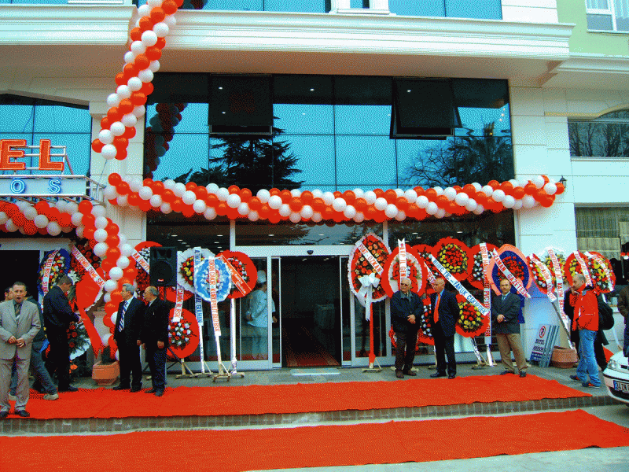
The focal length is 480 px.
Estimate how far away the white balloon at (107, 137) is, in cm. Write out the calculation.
Endpoints: (98, 136), (114, 136)
Real size ≈ 26.4 cm
Apparent size = 114 - 98 = 16 px
Distance = focal length × real size / apparent size = 480 × 26.4 / 16 = 792.0 cm
